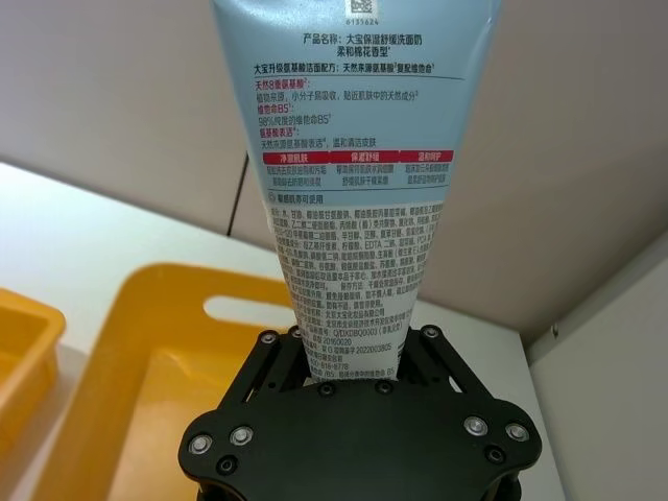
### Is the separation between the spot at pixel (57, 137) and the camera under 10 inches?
nope

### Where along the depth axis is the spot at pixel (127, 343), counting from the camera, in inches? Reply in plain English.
I'd say 12.0 inches.

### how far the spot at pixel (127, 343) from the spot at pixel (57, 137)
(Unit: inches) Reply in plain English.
They're about 10.4 inches apart.

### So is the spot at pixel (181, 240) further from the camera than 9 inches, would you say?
yep

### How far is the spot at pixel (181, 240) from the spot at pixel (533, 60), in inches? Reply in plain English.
Estimated: 15.1 inches.

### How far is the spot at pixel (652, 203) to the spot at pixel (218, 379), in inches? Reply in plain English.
About 18.0 inches, straight-line.

